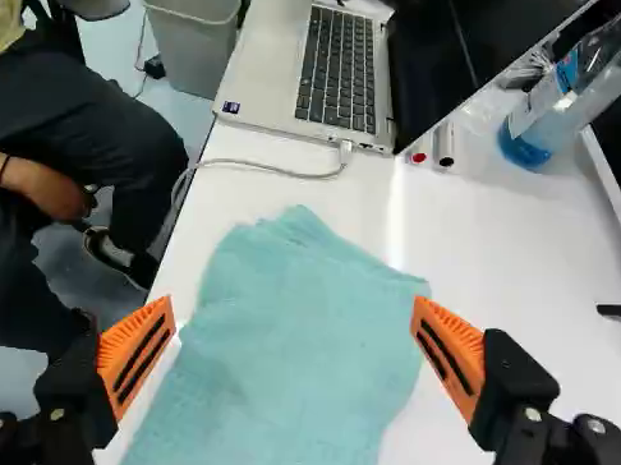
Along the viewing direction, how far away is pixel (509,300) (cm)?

32.3

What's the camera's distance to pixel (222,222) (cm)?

29.3

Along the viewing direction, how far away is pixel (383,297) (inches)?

10.7

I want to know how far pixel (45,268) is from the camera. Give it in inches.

36.3

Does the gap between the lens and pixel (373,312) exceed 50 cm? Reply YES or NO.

NO

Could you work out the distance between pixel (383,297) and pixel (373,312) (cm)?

1.9

